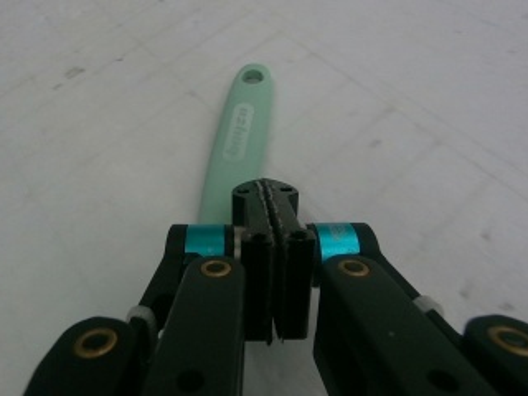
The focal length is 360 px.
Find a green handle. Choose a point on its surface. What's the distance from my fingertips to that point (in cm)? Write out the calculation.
Where the fingertips would meet: at (252, 218), depth ~ 11.2 cm
Green handle: at (235, 139), depth ~ 12.5 cm
Forward = object depth - fingertip depth = 12.5 - 11.2 = 1.3 cm
Right of the fingertips ~ -0.5 cm
Down from the fingertips ~ -2.7 cm
Distance = sqrt(forward**2 + right**2 + down**2) = sqrt(1.3**2 + (-0.5)**2 + (-2.7)**2) = 3.0 cm
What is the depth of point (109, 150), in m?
0.134
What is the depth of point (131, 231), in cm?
11.8
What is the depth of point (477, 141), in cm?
11.8
